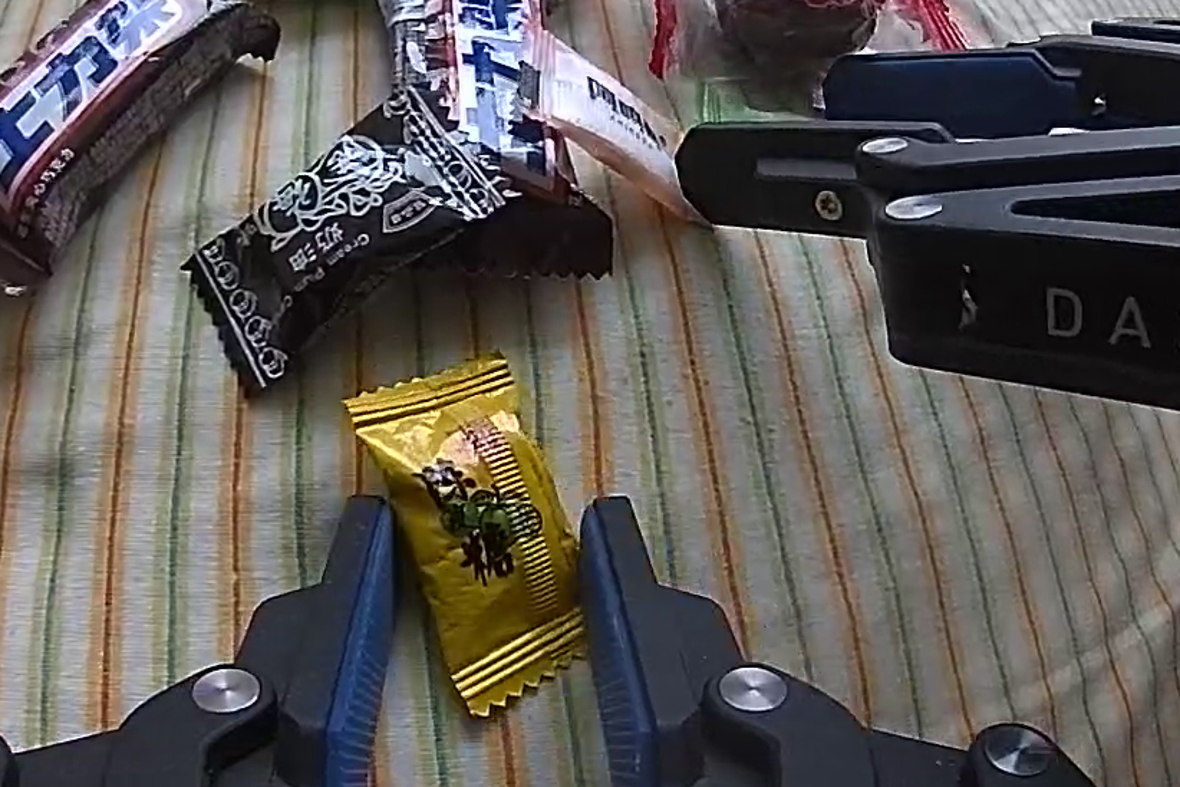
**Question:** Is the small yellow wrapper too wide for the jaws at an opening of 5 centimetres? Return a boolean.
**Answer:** False

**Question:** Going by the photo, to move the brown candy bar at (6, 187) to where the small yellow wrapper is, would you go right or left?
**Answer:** Right

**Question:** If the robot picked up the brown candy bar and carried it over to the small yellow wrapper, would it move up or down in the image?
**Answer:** Down

